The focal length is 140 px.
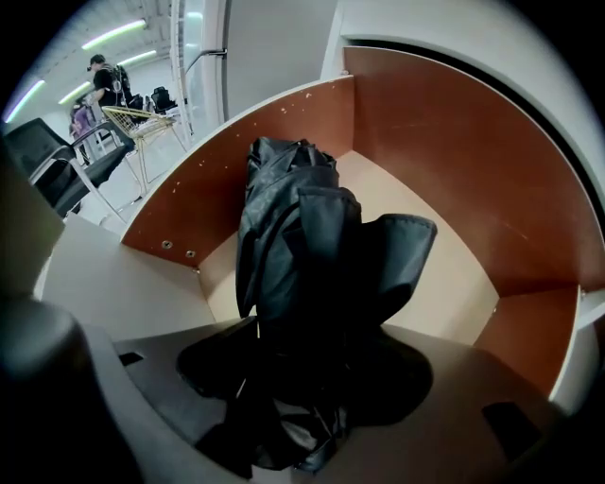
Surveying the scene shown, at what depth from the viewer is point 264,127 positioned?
9.3 cm

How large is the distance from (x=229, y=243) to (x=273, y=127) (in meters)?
0.13

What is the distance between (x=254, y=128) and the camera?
3.54 inches

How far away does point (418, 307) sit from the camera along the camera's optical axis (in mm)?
103

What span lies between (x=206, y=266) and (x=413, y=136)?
0.27 meters

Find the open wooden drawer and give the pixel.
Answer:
(425,152)

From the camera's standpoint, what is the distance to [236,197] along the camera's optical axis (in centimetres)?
13.1

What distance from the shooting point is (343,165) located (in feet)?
0.53

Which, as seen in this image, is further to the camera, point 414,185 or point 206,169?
point 414,185

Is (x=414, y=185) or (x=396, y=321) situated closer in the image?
(x=396, y=321)

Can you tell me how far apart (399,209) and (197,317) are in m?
0.24

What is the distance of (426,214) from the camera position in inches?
4.88

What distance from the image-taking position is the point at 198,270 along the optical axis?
16.1 centimetres

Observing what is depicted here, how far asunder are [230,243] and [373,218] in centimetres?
16.5

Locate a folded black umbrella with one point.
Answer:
(302,237)

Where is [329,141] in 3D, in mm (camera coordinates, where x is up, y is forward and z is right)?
(120, 139, 30)

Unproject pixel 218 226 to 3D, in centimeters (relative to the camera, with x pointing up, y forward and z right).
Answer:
(2.3, 14.3, -9.2)

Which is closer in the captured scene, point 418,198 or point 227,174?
point 227,174

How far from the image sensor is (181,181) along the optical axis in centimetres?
8.6
